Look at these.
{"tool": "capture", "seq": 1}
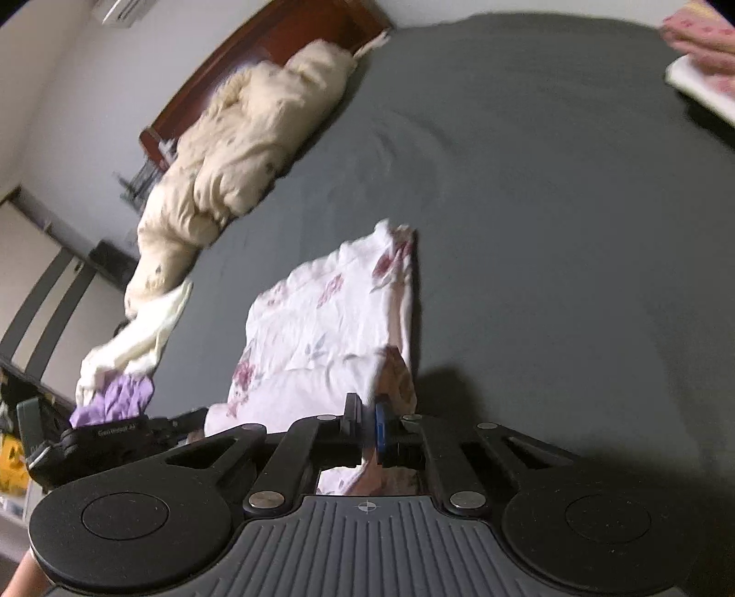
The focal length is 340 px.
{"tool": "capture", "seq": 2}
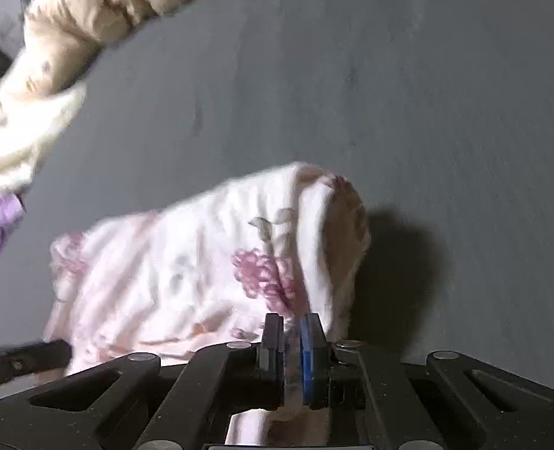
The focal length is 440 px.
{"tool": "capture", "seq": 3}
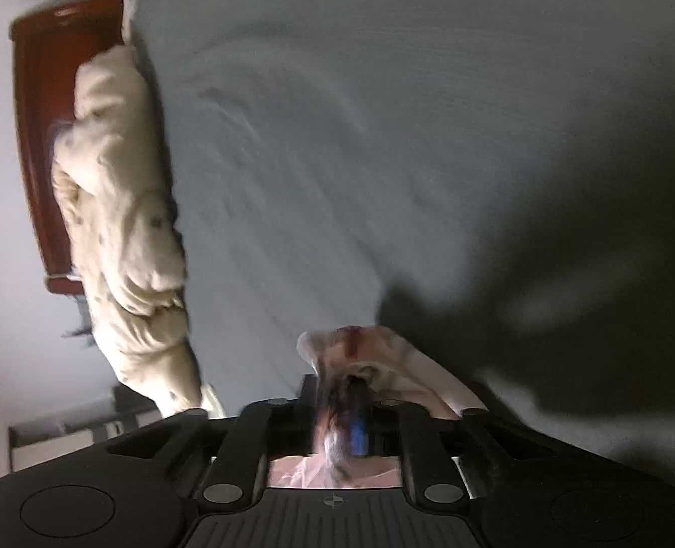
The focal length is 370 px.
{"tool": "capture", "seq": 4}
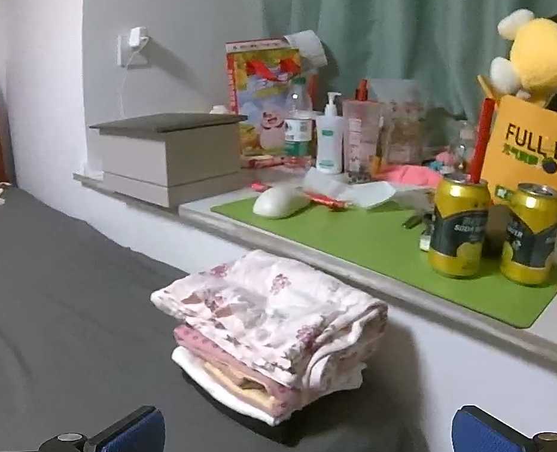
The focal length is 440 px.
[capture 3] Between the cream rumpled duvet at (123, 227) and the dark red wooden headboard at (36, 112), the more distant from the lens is the dark red wooden headboard.
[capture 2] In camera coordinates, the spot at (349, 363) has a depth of 9.4 centimeters.
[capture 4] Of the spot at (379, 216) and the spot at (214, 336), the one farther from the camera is the spot at (379, 216).
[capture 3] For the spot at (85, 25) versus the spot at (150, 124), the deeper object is the spot at (85, 25).
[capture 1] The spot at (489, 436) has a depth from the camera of 8.2 centimeters.
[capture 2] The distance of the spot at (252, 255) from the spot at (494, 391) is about 10.8 centimeters.
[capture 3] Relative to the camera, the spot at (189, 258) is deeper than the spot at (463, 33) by 46.8 centimeters.
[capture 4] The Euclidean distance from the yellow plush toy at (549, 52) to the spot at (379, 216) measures 42.9 centimeters.
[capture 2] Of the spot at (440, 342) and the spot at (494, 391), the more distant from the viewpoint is the spot at (440, 342).
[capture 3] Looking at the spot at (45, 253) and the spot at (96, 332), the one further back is the spot at (45, 253).
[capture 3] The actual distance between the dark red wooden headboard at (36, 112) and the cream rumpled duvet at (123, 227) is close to 131.3 centimeters.
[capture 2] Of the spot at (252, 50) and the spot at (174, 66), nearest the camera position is the spot at (252, 50).
